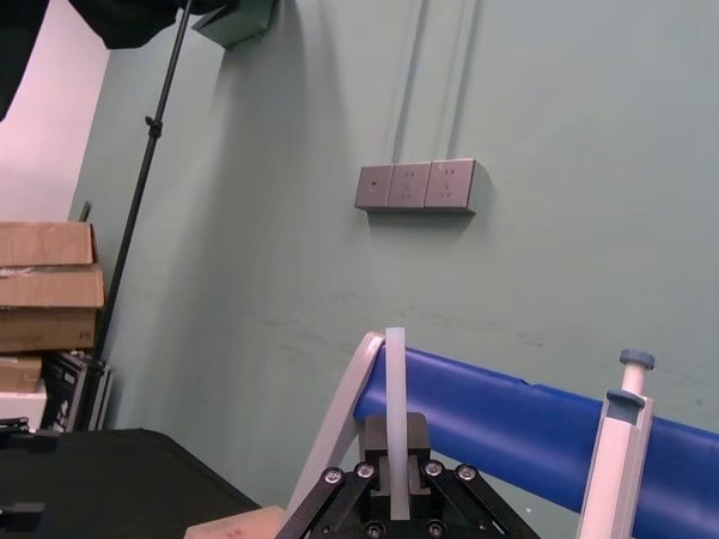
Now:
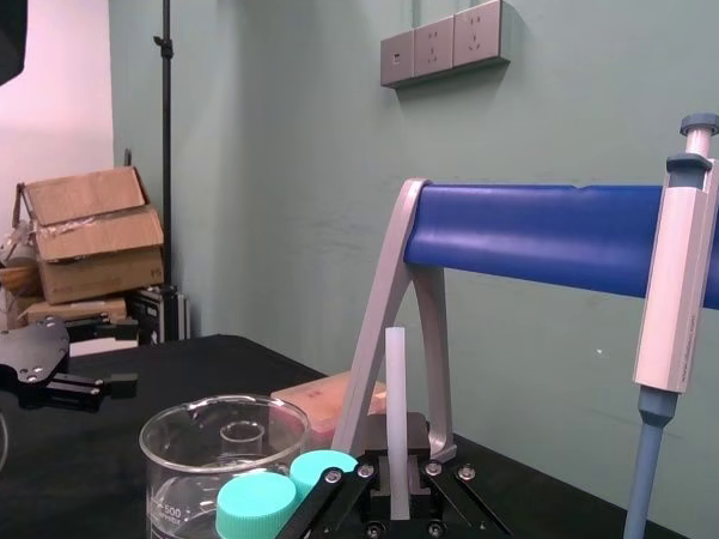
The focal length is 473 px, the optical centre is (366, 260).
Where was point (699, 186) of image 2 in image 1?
[633, 421]
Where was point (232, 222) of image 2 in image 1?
[180, 300]
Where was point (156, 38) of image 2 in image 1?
[147, 118]
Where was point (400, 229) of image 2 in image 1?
[355, 381]
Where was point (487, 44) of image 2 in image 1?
[457, 195]
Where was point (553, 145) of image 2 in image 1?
[505, 298]
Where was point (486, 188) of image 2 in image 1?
[443, 362]
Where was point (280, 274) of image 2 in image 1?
[219, 365]
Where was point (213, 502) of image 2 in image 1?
out of view
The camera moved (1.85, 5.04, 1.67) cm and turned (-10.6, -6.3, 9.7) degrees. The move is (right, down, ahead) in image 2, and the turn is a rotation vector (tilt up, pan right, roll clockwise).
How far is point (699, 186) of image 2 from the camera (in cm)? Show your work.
In image 1: (633, 421)
Lens distortion: small
With the camera's turn undone = (633, 421) rotated by (10.6, 6.3, -9.7) degrees = (712, 284)
Parallax in y = 284 - 186 = 98 px
Pixels from centre = 284 - 260 = 24 px
Depth = (focal length · move down - pixels from centre · move ahead) / parallax = (473 · 5.04 - 24 · 1.67) / 98 = (2383.92 - 40.08) / 98 = 2343.84 / 98 = 23.9 cm
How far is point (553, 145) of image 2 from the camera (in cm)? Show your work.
In image 1: (505, 298)
Lens distortion: small
With the camera's turn undone = (505, 298) rotated by (10.6, 6.3, -9.7) degrees = (562, 181)
Parallax in y = 181 - 145 = 36 px
Pixels from centre = 181 - 260 = -79 px
Depth = (focal length · move down - pixels from centre · move ahead) / parallax = (473 · 5.04 - (-79) · 1.67) / 36 = (2383.92 - (-131.93)) / 36 = 2515.85 / 36 = 69.9 cm
